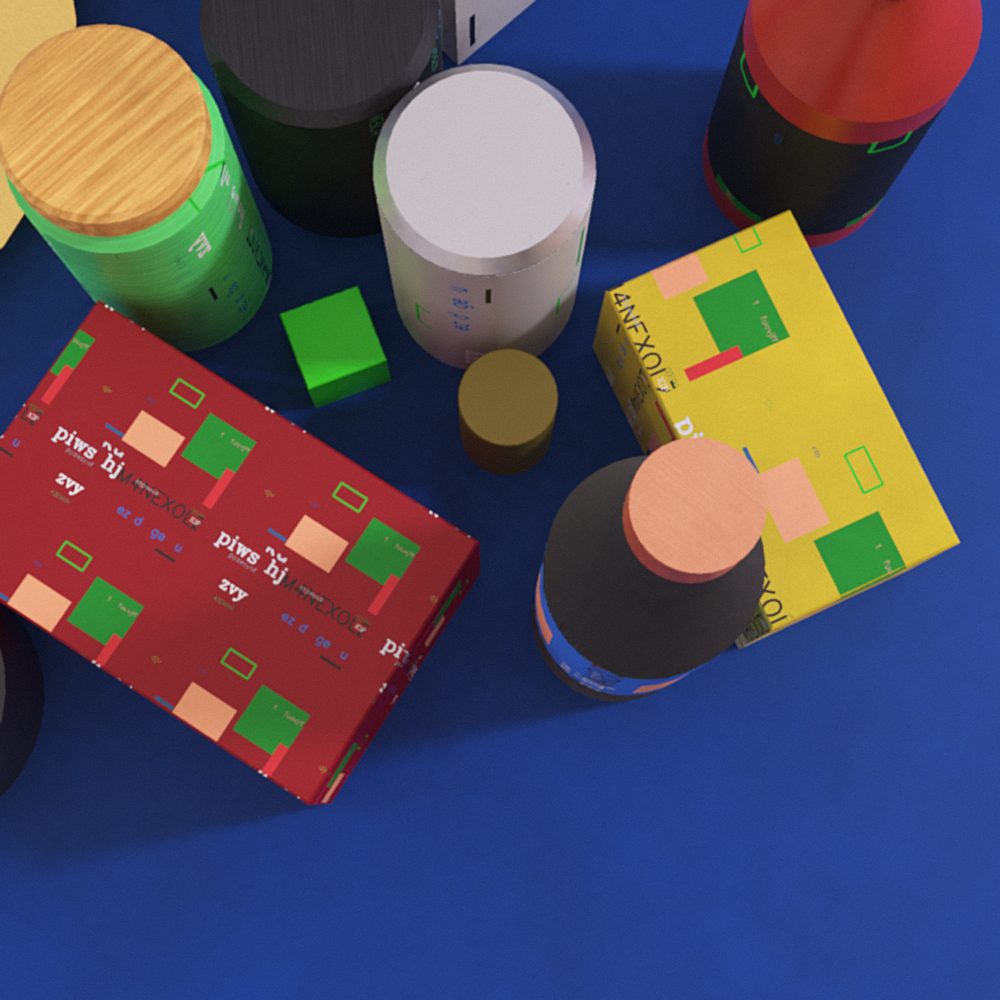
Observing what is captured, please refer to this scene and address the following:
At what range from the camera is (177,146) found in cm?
47.3

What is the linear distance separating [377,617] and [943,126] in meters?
0.29

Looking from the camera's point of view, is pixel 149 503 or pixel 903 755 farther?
pixel 903 755

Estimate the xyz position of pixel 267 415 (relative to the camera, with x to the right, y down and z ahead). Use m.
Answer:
(-0.073, -0.027, 0.523)

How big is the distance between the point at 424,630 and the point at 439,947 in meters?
0.12

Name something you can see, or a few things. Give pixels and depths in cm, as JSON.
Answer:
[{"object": "cube", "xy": [336, 346], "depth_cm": 57.5}, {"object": "can", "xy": [318, 96], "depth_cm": 50.5}]

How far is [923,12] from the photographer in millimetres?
474

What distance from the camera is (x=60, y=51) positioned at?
1.569 ft

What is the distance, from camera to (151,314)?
21.70 inches

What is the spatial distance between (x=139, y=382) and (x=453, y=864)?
19.6 centimetres

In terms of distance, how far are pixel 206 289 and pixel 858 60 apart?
8.56 inches

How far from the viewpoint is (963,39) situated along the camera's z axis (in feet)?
1.62

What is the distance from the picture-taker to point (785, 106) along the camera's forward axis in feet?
1.67

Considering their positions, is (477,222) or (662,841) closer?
(477,222)

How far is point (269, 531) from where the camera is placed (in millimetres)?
516

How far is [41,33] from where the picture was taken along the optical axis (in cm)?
60.8

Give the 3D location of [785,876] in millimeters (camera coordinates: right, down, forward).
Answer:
(98, 130, 573)

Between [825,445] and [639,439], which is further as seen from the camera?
[639,439]
